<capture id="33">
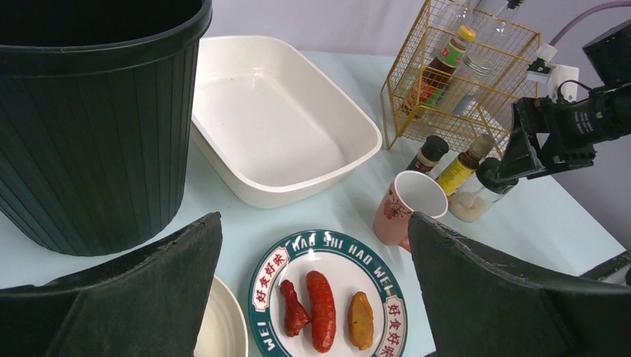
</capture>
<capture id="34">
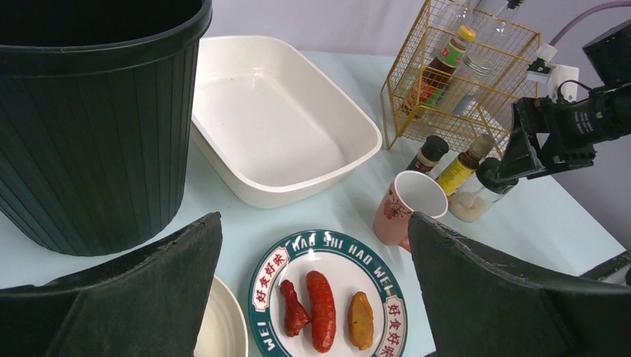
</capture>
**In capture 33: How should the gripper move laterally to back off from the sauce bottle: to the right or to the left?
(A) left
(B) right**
(A) left

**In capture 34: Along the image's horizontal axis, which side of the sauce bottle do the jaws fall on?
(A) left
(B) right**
(A) left

